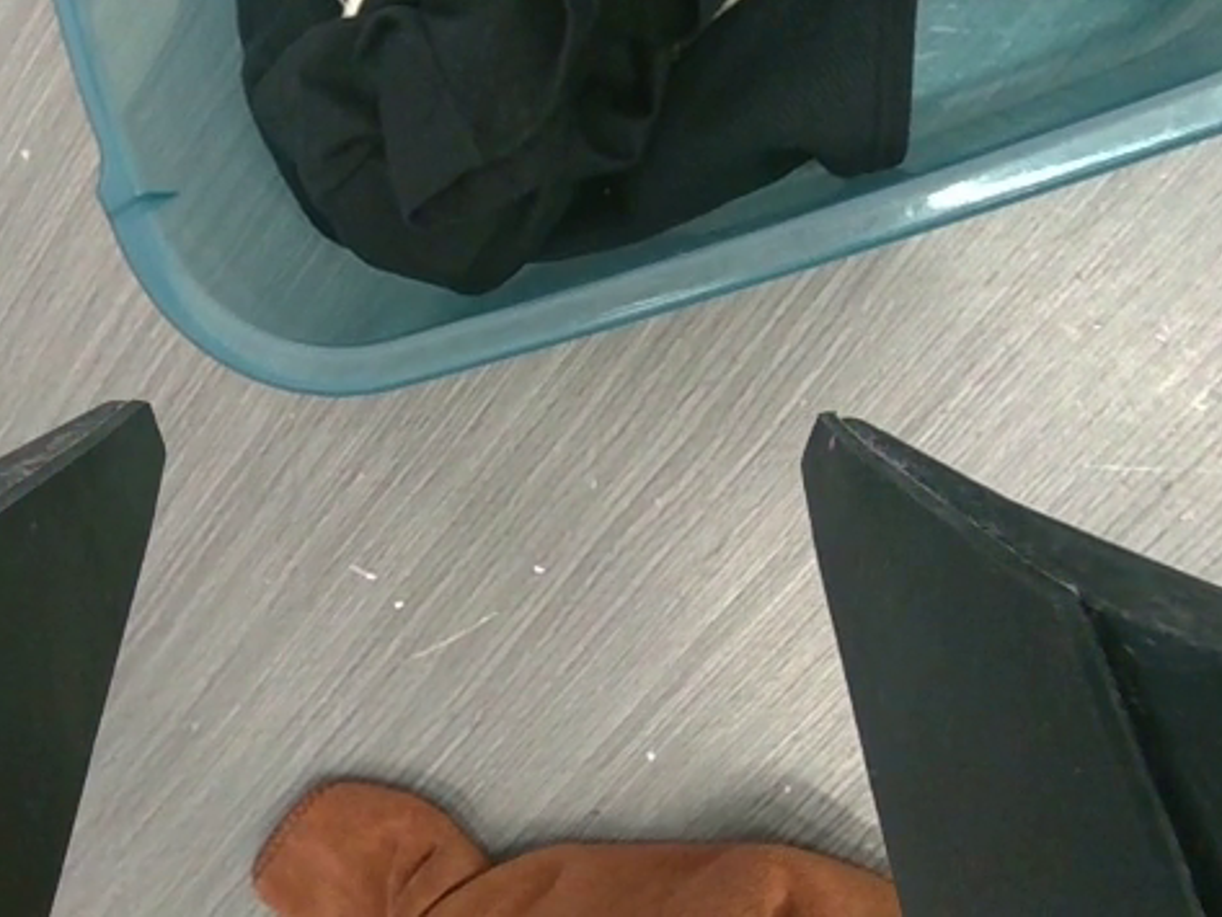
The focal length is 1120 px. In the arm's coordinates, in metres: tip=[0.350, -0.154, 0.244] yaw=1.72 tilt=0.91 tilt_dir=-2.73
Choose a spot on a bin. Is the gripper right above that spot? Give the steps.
Bin: pixel (1107, 52)
Spot straight below the gripper: (708, 354)
Error right in the image ~ 0.115 m
Error up in the image ~ 0.089 m
Image right, in the arm's axes = (cos(yaw), sin(yaw)) = (cos(1.72), sin(1.72)) = (-0.149, 0.989)
Image up, in the arm's axes = (-sin(yaw), cos(yaw)) = (-0.989, -0.149)
Move = error right * image right + error up * image up = 0.115 * (-0.149, 0.989) + 0.089 * (-0.989, -0.149) = (-0.105, 0.100) m
Goal = tip + move = (0.350, -0.154) + (-0.105, 0.100) = (0.245, -0.054) m
Length of the move = sqrt((-0.105)**2 + 0.100**2) = 0.145 m
Lined up (within 0.02 m)? 0.145 >= 0.02, so no
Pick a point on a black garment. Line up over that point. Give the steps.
Black garment: pixel (466, 104)
Spot straight below the gripper: (708, 354)
Error right in the image ~ -0.044 m
Error up in the image ~ 0.065 m
Image right, in the arm's axes = (cos(yaw), sin(yaw)) = (cos(1.72), sin(1.72)) = (-0.149, 0.989)
Image up, in the arm's axes = (-sin(yaw), cos(yaw)) = (-0.989, -0.149)
Move = error right * image right + error up * image up = -0.044 * (-0.149, 0.989) + 0.065 * (-0.989, -0.149) = (-0.058, -0.053) m
Goal = tip + move = (0.350, -0.154) + (-0.058, -0.053) = (0.292, -0.207) m
Length of the move = sqrt((-0.058)**2 + (-0.053)**2) = 0.079 m
Lined up already (within 0.02 m)? 0.079 >= 0.02, so no
